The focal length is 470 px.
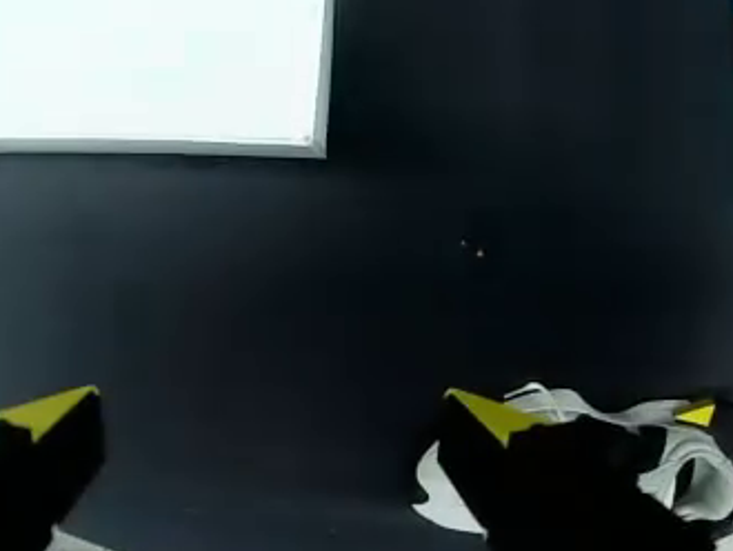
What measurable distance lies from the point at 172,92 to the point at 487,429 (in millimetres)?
306

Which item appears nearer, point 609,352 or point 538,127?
point 538,127

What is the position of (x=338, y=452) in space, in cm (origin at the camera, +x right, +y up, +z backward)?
(-1.7, -13.9, -35.1)

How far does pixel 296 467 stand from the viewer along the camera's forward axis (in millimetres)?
353

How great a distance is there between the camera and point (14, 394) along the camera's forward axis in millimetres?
334

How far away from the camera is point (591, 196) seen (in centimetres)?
32.6

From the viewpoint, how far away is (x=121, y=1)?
27.5cm

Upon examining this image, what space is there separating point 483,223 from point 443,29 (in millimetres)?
139

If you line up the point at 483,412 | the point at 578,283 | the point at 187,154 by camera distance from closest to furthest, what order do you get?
1. the point at 483,412
2. the point at 187,154
3. the point at 578,283

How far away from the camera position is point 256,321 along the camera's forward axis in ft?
1.080

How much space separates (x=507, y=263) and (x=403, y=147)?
111 mm

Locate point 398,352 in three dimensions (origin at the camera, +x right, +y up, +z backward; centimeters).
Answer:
(2.4, -5.5, -33.8)

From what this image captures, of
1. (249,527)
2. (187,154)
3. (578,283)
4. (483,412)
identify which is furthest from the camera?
(249,527)

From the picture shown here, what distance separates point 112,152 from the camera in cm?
29.6

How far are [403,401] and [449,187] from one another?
15.8 cm

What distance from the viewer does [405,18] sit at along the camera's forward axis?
0.971 ft

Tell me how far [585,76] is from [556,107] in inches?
1.55

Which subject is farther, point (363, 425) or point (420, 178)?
point (363, 425)

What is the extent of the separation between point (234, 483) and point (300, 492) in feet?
0.183

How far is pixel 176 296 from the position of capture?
0.323 meters

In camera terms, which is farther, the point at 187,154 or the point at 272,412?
the point at 272,412

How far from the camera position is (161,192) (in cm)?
30.8

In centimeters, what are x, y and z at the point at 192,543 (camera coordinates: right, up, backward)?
(-14.8, -25.7, -36.7)
